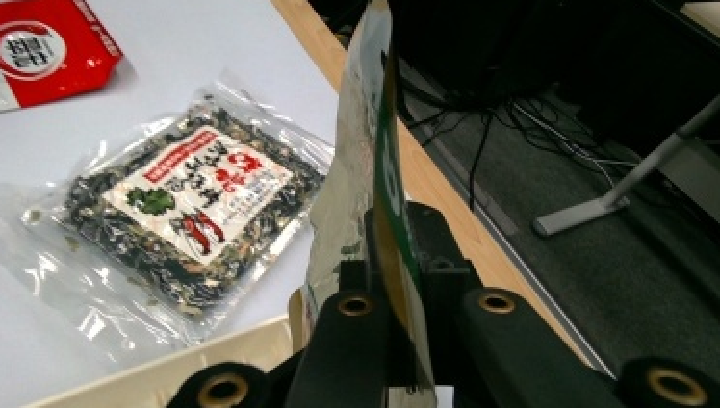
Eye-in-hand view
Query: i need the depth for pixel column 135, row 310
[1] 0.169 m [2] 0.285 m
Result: [2] 0.285 m
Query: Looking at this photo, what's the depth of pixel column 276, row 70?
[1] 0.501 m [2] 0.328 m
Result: [1] 0.501 m
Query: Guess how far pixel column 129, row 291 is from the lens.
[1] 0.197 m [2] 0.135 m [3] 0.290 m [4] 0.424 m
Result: [3] 0.290 m
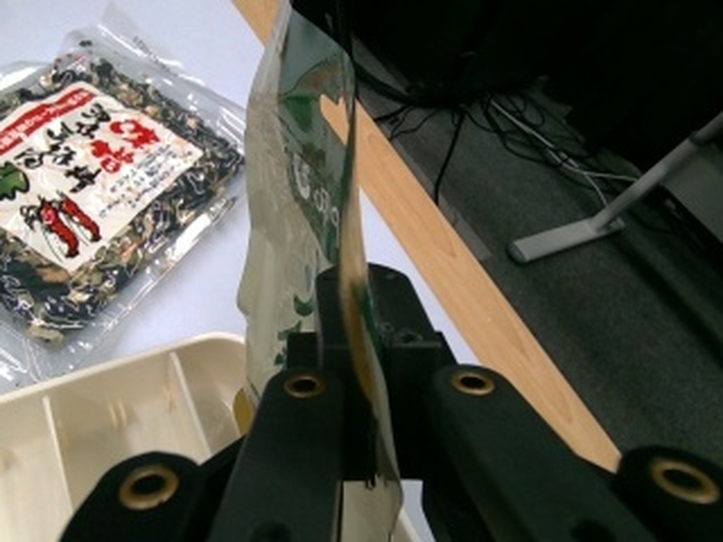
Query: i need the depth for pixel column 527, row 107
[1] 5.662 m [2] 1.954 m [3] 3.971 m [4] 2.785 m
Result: [2] 1.954 m
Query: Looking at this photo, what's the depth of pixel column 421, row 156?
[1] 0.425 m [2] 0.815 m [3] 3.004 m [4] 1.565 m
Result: [4] 1.565 m
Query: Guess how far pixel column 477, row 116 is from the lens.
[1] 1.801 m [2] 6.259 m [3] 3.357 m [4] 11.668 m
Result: [1] 1.801 m
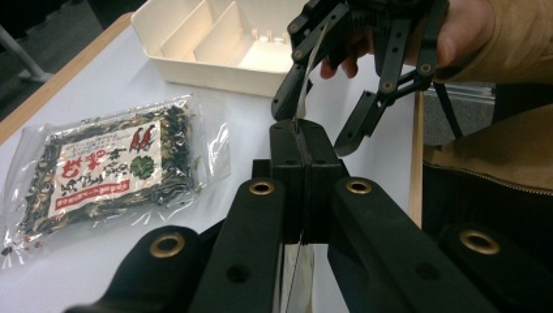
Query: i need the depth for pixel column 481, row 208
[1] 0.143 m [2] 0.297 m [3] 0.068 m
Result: [2] 0.297 m
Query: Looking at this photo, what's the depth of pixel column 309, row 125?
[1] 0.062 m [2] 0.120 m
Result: [2] 0.120 m
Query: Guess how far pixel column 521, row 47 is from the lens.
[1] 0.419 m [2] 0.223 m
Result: [2] 0.223 m
